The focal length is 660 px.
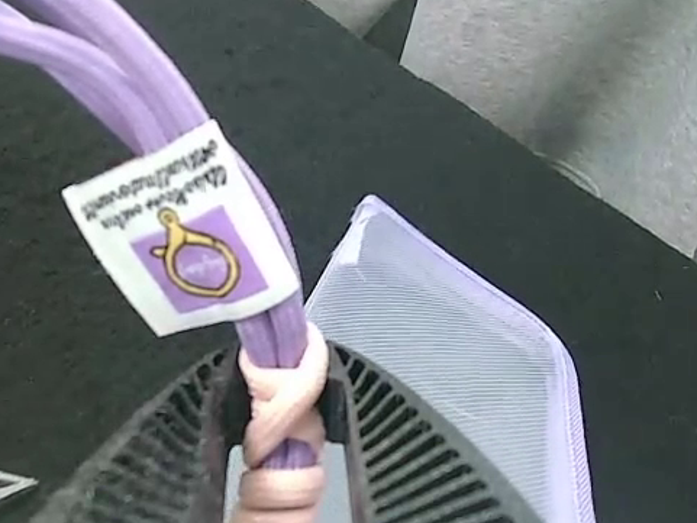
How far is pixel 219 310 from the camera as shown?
11.4cm

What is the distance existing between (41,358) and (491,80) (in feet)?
1.459

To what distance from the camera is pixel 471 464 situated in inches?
3.87

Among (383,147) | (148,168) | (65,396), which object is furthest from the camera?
(383,147)

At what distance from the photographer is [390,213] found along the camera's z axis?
33.5 centimetres

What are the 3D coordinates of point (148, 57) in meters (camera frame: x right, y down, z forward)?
(-0.030, -0.031, 0.100)

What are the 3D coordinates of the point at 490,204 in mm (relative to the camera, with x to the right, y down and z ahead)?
(76, -30, 354)

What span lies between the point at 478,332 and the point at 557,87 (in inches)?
13.24

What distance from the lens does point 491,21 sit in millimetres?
546

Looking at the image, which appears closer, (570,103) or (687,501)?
(687,501)

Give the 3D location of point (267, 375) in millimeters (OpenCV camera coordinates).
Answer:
(-15, 21, 121)

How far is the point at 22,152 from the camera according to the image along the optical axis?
13.05 inches

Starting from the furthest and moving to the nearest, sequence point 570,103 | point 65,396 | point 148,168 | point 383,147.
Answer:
point 570,103 > point 383,147 > point 65,396 > point 148,168

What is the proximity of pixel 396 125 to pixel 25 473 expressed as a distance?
25.3 cm

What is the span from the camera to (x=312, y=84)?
1.262 ft

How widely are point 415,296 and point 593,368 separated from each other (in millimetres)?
91

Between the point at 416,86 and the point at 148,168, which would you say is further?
the point at 416,86

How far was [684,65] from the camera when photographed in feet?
1.662

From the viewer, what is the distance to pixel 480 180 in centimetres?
36.1

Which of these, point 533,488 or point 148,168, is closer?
point 148,168

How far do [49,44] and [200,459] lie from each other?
65 millimetres

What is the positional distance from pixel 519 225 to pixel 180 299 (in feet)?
0.881

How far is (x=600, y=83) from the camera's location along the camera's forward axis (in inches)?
21.93
